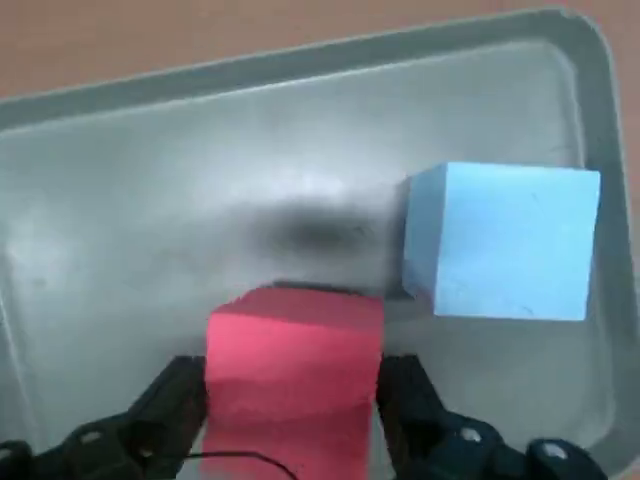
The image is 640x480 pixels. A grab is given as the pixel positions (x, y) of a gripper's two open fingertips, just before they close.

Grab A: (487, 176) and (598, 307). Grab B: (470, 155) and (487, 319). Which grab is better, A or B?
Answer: B

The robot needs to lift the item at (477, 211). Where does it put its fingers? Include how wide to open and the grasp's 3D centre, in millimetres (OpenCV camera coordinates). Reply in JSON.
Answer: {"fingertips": [[454, 322], [521, 152]], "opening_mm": 85, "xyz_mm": [77, -2, 180]}

